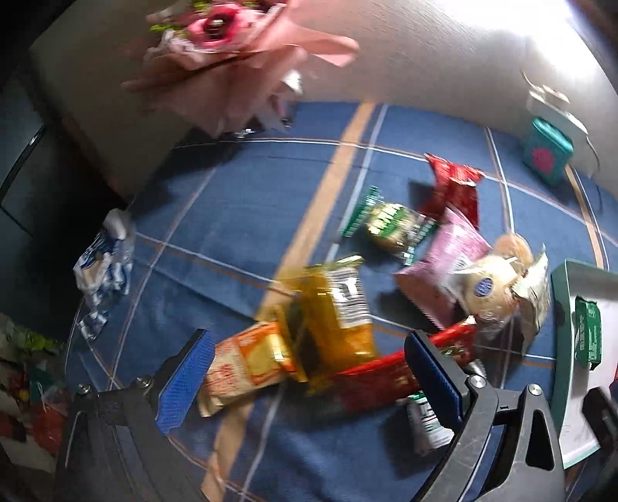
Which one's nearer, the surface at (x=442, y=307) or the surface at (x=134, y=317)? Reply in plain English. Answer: Of the surface at (x=442, y=307) and the surface at (x=134, y=317), the camera is closer to the surface at (x=442, y=307).
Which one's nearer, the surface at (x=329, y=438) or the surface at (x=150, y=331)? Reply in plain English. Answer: Of the surface at (x=329, y=438) and the surface at (x=150, y=331), the camera is closer to the surface at (x=329, y=438).
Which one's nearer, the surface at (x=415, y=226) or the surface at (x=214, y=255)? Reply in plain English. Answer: Of the surface at (x=415, y=226) and the surface at (x=214, y=255), the camera is closer to the surface at (x=415, y=226).
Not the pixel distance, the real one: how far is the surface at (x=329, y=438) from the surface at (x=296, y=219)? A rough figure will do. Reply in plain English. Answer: distance from the surface at (x=329, y=438) to the surface at (x=296, y=219) is roughly 23 centimeters
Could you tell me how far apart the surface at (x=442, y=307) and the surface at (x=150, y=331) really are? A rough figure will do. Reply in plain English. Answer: The surface at (x=150, y=331) lies at a distance from the surface at (x=442, y=307) of about 32 centimeters.
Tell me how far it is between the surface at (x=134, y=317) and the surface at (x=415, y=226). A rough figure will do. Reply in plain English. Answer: Taking depth into account, the surface at (x=134, y=317) and the surface at (x=415, y=226) are 36 centimeters apart.
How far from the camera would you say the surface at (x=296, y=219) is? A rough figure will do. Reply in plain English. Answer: Looking through the camera, the surface at (x=296, y=219) is about 27 centimeters away.
